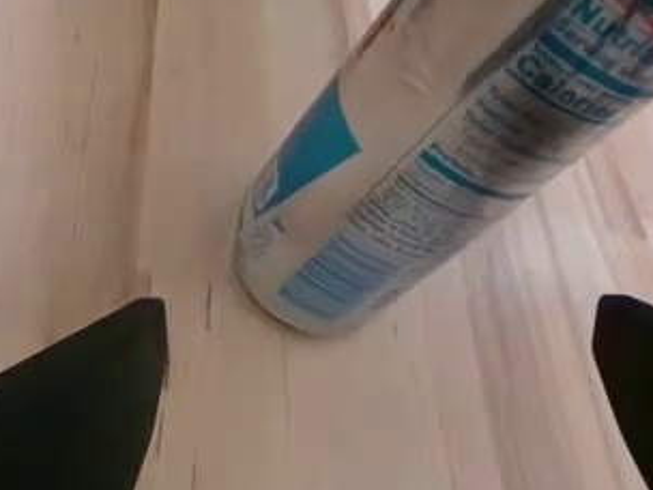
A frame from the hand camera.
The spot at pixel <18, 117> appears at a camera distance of one hundred eighty-eight millimetres.
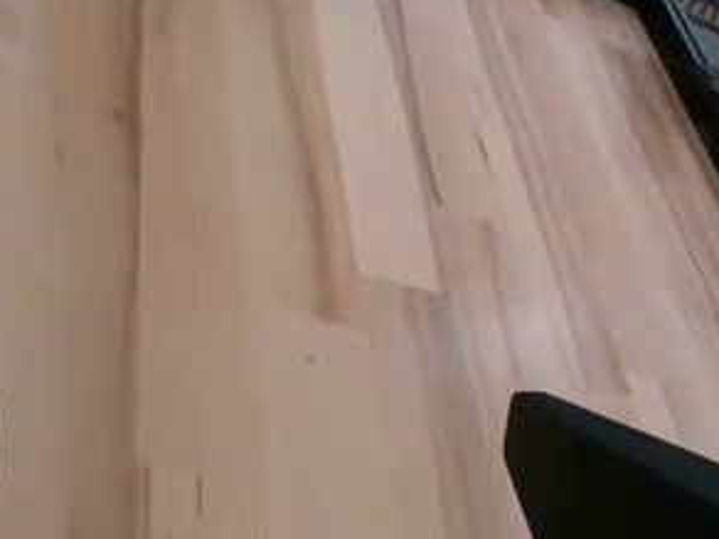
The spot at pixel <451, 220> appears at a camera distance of three hundred eighty millimetres.
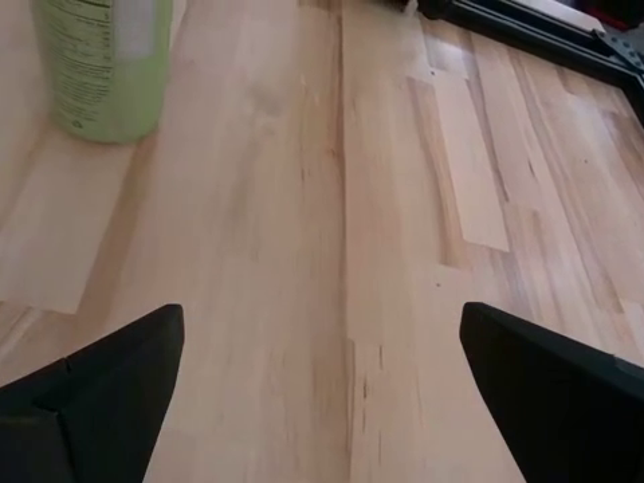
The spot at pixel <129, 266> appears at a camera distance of two hundred sixteen millimetres.
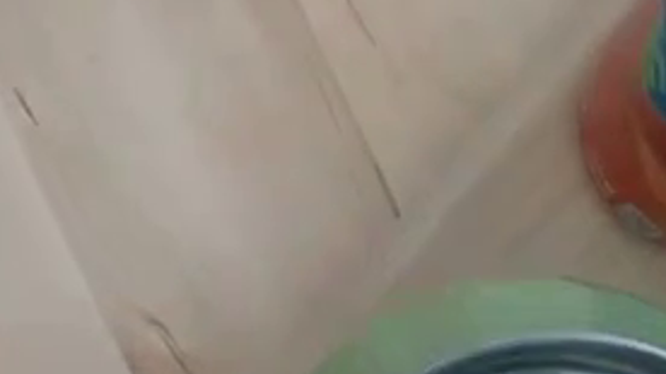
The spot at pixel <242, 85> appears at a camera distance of two hundred forty-five millimetres.
